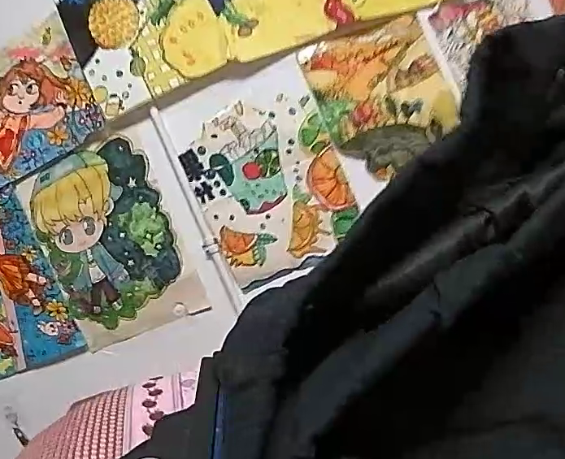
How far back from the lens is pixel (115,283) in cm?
Approx. 88.5 cm
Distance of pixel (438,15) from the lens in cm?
Approx. 87.4 cm
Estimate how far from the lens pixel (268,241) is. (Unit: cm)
Approx. 90.2 cm
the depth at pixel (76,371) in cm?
Approx. 90.1 cm
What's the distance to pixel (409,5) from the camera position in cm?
Approx. 86.4 cm
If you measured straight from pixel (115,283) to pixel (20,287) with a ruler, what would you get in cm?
Approx. 19.5 cm
